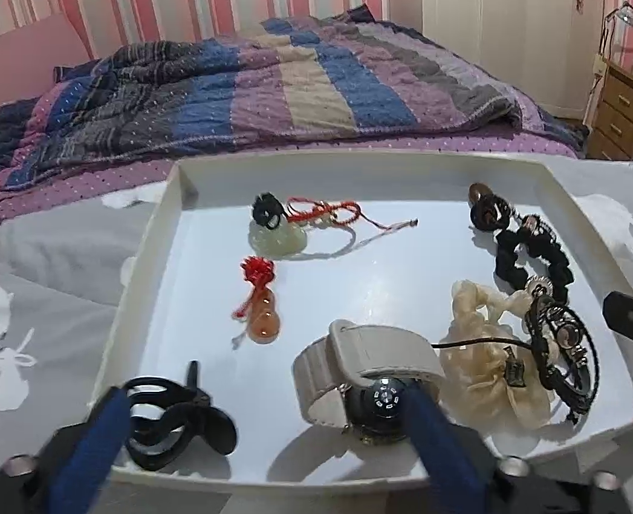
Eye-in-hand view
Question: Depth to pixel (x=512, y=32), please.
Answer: Around 1901mm.

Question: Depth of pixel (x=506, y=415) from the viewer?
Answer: Around 169mm.

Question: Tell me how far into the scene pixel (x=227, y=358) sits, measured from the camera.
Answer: Around 195mm.

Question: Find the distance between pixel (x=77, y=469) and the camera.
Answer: Around 59mm.

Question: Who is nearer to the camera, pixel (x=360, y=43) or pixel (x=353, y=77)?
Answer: Pixel (x=353, y=77).

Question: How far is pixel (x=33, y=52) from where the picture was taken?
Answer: Around 1444mm.

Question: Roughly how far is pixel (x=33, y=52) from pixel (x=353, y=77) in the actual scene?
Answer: Around 1822mm.

